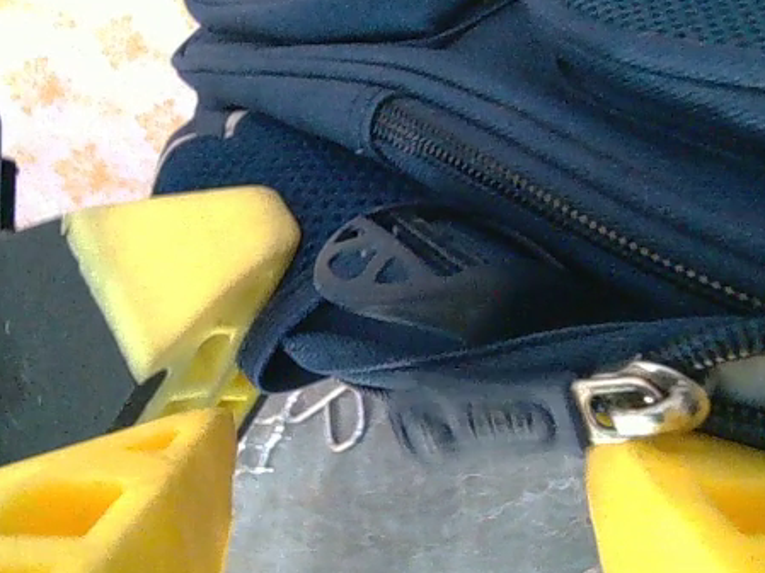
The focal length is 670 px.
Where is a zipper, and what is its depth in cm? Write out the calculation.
Position in the image: (399, 130)
Opposite edges: (375, 116), (741, 313)
Size in pixels = sqrt((741 - 375)^2 + (313 - 116)^2) = 416 px
Real size ≈ 6.5 cm
Depth = focal length * real size / size in pixels = 670 * 6.5 / 416 = 10.5 cm
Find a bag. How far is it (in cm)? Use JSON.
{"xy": [622, 53], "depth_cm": 9.2}
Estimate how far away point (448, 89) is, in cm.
11.2
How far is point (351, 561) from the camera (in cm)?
38.9
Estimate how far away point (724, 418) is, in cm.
7.5
